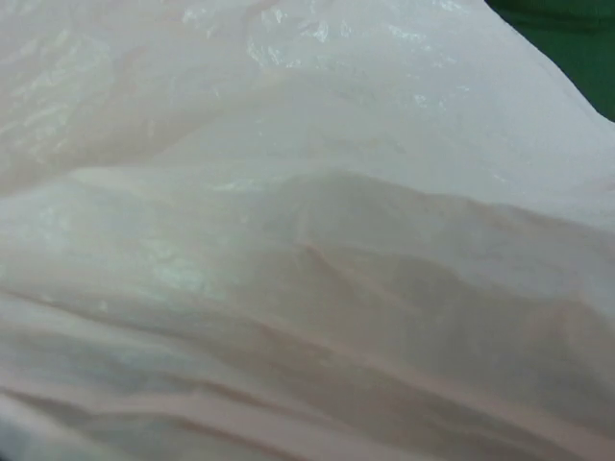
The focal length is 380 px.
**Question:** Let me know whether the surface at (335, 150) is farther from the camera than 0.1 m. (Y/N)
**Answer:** Y

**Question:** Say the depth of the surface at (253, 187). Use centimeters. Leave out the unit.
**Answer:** 18.1

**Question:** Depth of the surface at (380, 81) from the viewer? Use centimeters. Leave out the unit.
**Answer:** 20.4

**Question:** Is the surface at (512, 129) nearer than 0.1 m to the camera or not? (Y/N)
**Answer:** N

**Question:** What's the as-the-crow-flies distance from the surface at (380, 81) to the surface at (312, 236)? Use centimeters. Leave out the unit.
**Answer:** 9.7

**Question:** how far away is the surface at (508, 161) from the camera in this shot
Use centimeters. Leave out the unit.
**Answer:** 18.6

